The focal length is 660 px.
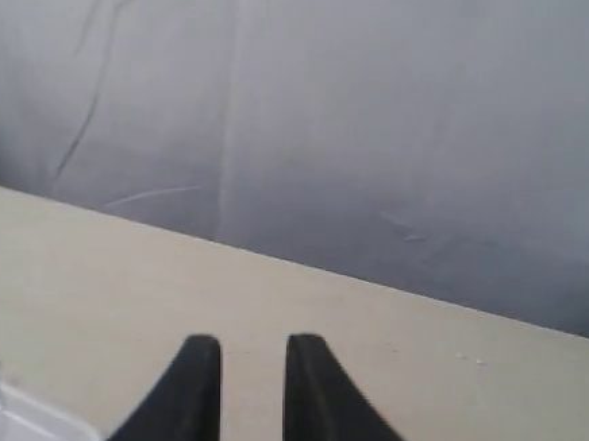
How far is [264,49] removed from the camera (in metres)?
0.711

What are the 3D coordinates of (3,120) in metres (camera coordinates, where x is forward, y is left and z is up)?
(0.882, 0.393, 0.135)

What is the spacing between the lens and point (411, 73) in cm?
68.0

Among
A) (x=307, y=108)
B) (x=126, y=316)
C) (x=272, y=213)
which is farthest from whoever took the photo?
(x=272, y=213)

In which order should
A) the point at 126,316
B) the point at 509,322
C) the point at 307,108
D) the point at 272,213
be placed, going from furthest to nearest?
the point at 272,213 → the point at 307,108 → the point at 509,322 → the point at 126,316

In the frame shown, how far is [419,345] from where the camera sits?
619 millimetres

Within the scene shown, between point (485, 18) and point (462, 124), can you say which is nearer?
point (485, 18)

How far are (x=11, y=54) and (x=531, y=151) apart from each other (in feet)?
2.044

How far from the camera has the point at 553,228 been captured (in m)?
0.730

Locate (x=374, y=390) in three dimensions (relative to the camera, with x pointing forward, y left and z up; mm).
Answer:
(565, -67, -142)

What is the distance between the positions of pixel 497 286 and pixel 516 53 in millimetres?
278

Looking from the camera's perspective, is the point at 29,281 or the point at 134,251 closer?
the point at 29,281

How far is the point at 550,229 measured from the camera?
731 mm

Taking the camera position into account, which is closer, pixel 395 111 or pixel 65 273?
pixel 65 273

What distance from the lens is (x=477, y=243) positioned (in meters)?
0.765

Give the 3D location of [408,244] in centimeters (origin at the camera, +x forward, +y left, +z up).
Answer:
(79.2, -13.4, -2.8)

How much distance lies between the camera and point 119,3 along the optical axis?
73.4 cm

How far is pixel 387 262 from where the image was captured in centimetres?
81.5

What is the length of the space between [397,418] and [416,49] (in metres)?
0.352

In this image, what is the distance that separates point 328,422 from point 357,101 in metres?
0.648

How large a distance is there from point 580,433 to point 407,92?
35.1cm

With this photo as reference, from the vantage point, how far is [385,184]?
758mm

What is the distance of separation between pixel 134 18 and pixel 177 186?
21.8cm
